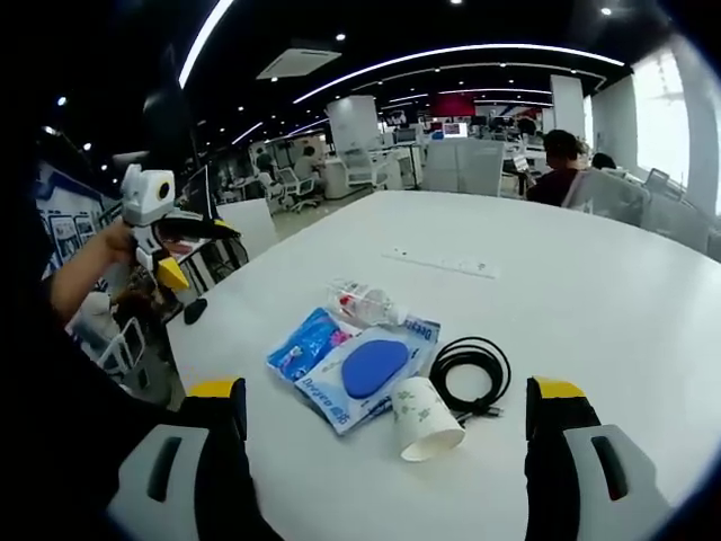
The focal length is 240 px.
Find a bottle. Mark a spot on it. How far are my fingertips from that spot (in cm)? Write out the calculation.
Where the fingertips would meet: at (399, 373), depth: about 12.8 cm
Bottle: at (354, 299), depth: about 41.2 cm
Ahead = object depth - fingertip depth = 41.2 - 12.8 = 28.4 cm
Right of the fingertips: about -5.4 cm
Down from the fingertips: about -1.4 cm
Distance = sqrt(ahead^2 + right^2 + down^2) = sqrt(28.4^2 + (-5.4)^2 + (-1.4)^2) = 28.9 cm
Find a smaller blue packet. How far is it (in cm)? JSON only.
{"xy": [319, 333], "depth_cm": 38.8}
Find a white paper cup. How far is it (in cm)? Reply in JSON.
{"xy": [429, 431], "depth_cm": 18.8}
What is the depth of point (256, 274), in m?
0.689
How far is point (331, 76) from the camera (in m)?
3.736
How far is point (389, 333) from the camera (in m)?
0.386
